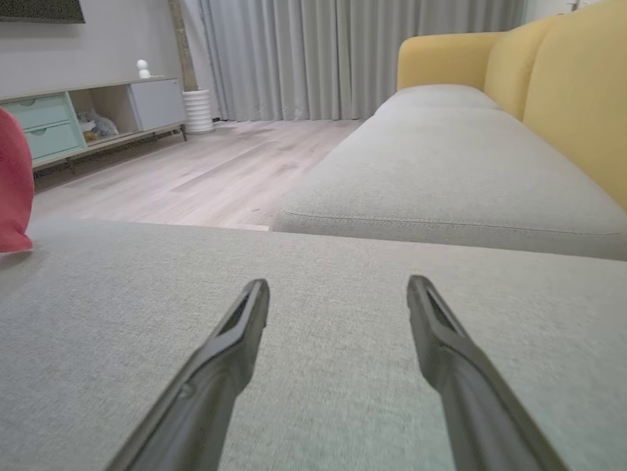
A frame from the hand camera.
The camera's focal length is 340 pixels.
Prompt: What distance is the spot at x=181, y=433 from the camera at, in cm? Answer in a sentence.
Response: Looking through the camera, the spot at x=181, y=433 is about 6.0cm away.

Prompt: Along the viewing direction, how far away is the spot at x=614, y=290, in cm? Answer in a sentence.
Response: The camera is separated from the spot at x=614, y=290 by 24.3cm.

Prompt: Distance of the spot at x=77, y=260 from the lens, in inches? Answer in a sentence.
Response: The spot at x=77, y=260 lies at roughly 13.9in from the camera.

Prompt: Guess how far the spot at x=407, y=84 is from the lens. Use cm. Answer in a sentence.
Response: In camera coordinates, the spot at x=407, y=84 has a depth of 256.4cm.

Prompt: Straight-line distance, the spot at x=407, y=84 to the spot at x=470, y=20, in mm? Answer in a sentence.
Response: A string stretched from the spot at x=407, y=84 to the spot at x=470, y=20 would measure 1105mm.

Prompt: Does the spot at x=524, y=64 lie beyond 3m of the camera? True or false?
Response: false

